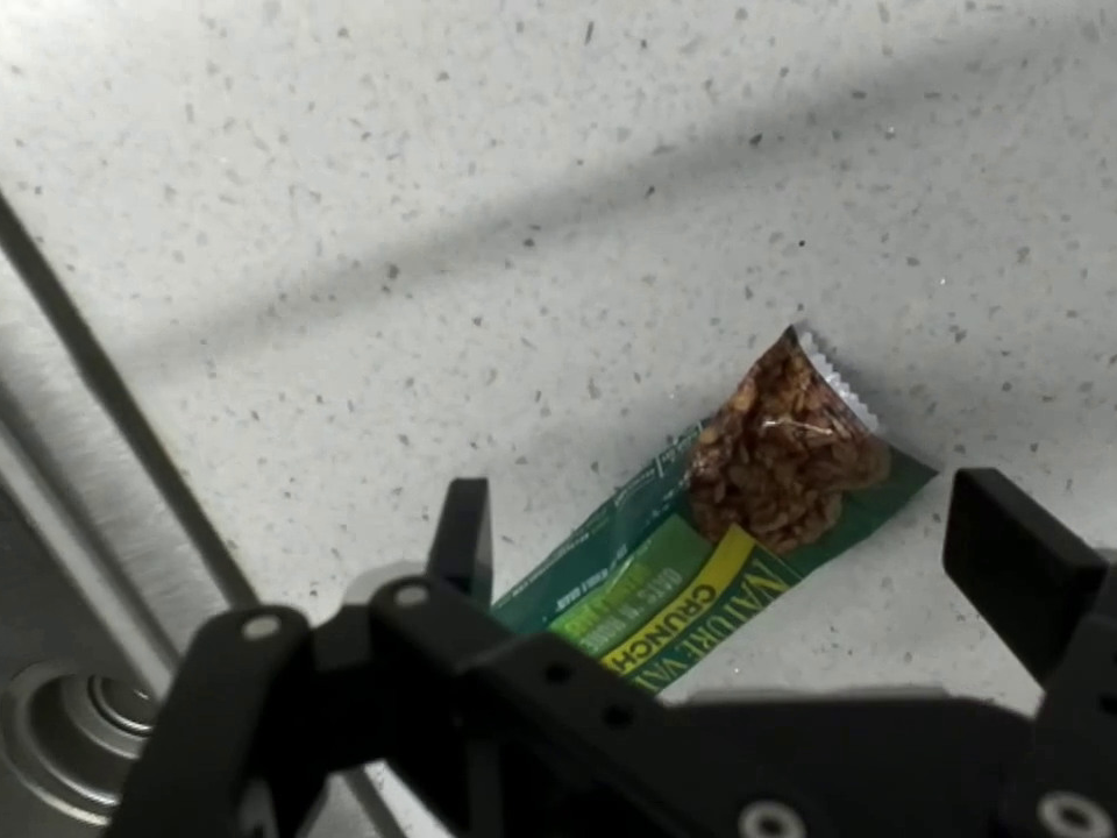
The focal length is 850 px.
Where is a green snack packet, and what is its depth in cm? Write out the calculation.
Position in the image: (781, 481)
Opposite edges: (646, 466), (772, 600)
Size in pixels = sqrt((772 - 646)^2 + (600 - 466)^2) = 184 px
Real size: about 4.1 cm
Distance = focal length * real size / size in pixels = 850 * 4.1 / 184 = 18.9 cm
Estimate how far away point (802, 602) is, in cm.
21.7
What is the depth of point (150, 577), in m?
0.224
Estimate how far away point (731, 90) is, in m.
0.167
